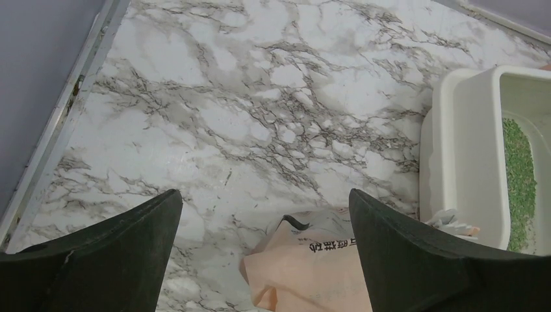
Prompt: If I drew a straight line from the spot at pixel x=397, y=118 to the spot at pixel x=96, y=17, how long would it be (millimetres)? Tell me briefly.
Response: Somewhere around 510 mm.

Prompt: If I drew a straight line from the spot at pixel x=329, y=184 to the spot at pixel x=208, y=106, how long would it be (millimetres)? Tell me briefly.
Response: Somewhere around 220 mm.

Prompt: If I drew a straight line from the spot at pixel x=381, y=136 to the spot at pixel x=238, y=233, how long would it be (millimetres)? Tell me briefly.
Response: Somewhere around 279 mm.

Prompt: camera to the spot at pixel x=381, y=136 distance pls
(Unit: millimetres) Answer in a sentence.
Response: The depth is 468 mm.

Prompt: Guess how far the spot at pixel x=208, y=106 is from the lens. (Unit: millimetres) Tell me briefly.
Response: 424 mm or so.

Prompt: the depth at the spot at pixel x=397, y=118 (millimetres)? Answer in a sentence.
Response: It's 479 mm away.

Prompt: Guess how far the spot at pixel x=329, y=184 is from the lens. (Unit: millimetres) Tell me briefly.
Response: 440 mm from the camera.

